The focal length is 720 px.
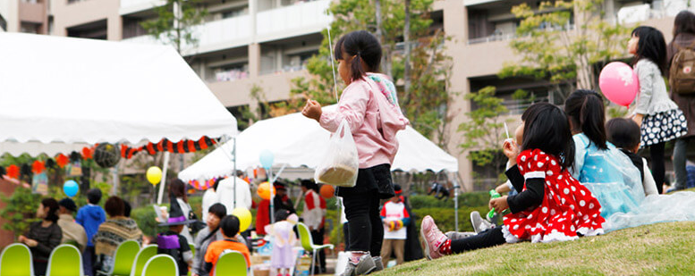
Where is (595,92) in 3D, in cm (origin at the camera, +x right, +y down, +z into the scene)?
(166, -31, 482)

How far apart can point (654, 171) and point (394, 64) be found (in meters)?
11.7

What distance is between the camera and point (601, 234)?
173 inches

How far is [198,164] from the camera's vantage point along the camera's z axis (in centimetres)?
1205

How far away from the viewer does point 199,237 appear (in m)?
7.25

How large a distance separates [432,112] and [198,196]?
11.0 metres

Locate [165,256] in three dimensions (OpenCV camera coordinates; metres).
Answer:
(-1.41, 0.92, 5.66)

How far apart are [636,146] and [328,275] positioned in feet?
22.9

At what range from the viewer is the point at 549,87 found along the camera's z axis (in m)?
22.5

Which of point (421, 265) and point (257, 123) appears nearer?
point (421, 265)

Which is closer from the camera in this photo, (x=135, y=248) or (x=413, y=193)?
(x=135, y=248)

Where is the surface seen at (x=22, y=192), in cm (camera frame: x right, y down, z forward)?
(-815, 137, 1837)

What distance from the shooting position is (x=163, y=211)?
8987 millimetres

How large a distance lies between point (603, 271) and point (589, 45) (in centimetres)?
1449

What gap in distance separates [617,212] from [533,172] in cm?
96

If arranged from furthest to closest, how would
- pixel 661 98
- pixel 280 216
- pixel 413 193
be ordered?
pixel 413 193, pixel 280 216, pixel 661 98

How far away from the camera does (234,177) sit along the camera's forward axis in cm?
768

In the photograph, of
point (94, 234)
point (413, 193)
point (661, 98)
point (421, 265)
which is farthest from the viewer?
point (413, 193)

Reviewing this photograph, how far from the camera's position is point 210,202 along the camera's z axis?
452 inches

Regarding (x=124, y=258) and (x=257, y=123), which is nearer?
(x=124, y=258)

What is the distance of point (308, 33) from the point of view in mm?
26233

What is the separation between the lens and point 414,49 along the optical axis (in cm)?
1801

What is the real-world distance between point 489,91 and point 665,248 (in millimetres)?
16357
